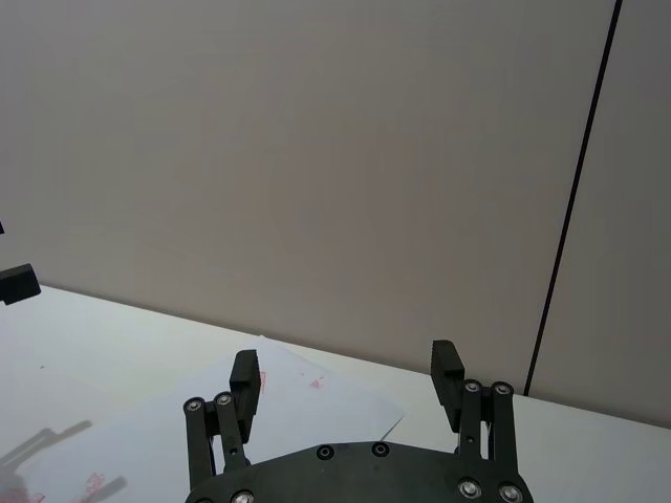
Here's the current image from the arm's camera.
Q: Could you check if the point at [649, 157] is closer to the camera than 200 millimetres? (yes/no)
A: No.
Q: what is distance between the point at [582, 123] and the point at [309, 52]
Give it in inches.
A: About 10.5 inches.
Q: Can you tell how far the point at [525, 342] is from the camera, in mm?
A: About 438 millimetres.
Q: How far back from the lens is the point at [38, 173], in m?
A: About 0.556 metres.
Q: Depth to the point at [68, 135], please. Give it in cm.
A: About 52.4 centimetres.
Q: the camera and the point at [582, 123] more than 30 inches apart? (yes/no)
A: No.
